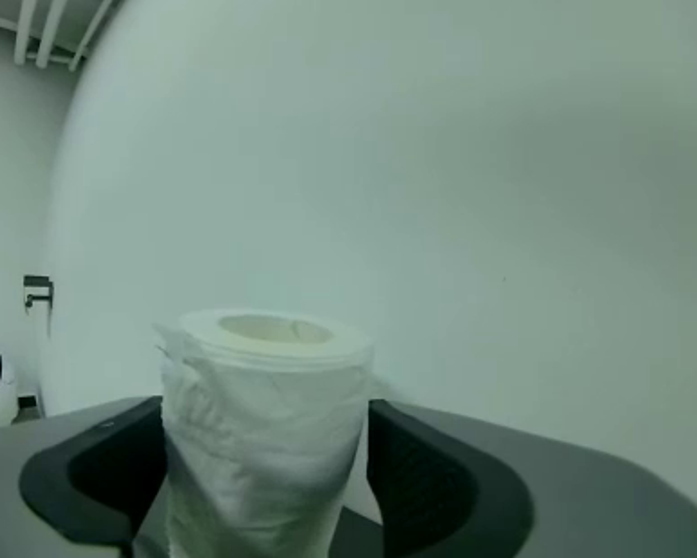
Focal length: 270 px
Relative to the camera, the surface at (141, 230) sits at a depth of 26.0 cm.
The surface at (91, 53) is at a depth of 95.1 cm.
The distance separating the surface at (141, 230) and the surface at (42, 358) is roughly 135.4 cm.
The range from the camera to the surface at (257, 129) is 18.6 cm.
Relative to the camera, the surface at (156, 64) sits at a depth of 29.9 cm.
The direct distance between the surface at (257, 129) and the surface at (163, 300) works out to 18.7 cm.
